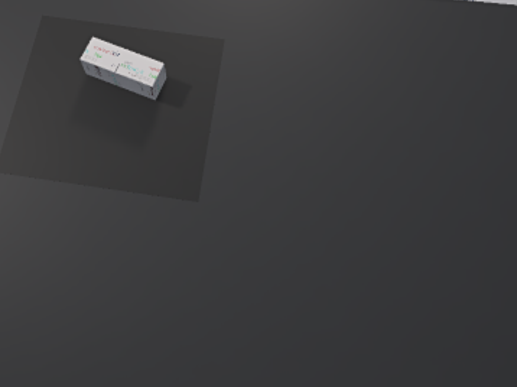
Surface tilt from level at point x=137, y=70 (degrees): 0
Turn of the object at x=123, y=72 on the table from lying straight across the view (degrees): 21
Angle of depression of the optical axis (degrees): 74
